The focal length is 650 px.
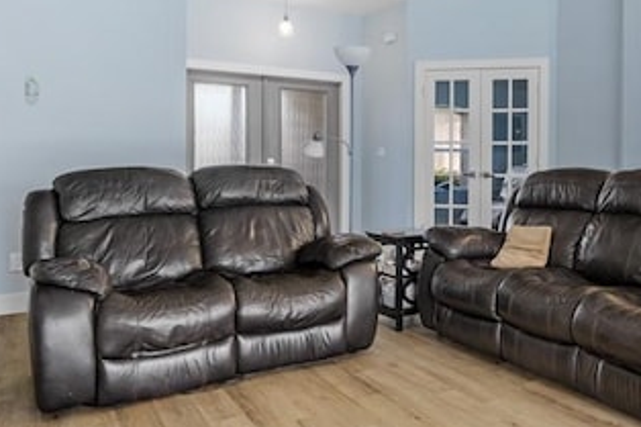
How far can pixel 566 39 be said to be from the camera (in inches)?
226

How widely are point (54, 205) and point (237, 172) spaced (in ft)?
3.16

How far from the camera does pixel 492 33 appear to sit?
6227 mm

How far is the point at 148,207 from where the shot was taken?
12.4ft

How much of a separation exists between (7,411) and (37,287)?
561 mm

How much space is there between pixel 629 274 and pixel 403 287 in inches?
58.1

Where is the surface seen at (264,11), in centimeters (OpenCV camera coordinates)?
(-58, -220, 709)

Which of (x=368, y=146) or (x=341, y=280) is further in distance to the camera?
(x=368, y=146)

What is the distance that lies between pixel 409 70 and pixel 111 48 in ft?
9.73

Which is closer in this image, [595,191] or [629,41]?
[595,191]

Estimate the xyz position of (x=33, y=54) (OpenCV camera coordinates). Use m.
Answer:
(-1.90, -1.10, 4.78)

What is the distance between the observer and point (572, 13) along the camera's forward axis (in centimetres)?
564

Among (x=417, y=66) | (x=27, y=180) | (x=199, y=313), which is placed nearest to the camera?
(x=199, y=313)

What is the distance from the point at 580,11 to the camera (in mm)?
5534

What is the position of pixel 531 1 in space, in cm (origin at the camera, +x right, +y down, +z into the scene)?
(207, -210, 597)

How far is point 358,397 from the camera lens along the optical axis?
3023 millimetres

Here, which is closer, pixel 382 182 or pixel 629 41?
pixel 629 41

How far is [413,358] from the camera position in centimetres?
353

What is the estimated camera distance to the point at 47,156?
16.0 feet

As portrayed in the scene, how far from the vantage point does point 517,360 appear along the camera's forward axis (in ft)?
10.3

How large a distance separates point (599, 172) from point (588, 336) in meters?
1.28

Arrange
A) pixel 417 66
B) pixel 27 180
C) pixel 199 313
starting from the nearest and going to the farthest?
pixel 199 313, pixel 27 180, pixel 417 66

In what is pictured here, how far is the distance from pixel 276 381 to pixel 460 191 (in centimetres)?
378
